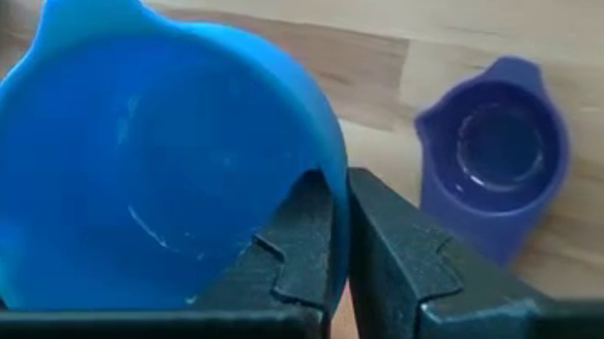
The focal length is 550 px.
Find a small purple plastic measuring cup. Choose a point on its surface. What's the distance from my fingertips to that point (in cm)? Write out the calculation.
Where the fingertips would meet: at (339, 193), depth ≈ 10.9 cm
Small purple plastic measuring cup: at (491, 129), depth ≈ 21.5 cm
Ahead = object depth - fingertip depth = 21.5 - 10.9 = 10.6 cm
Right of the fingertips ≈ 7.0 cm
Down from the fingertips ≈ -0.7 cm
Straight-line distance = √(ahead² + right² + down²) = √(10.6² + 7.0² + (-0.7)²) = 12.7 cm
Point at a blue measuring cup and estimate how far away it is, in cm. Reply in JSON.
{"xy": [159, 125], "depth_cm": 13.3}
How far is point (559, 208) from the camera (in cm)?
20.9
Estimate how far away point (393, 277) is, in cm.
6.9
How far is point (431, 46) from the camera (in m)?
0.247
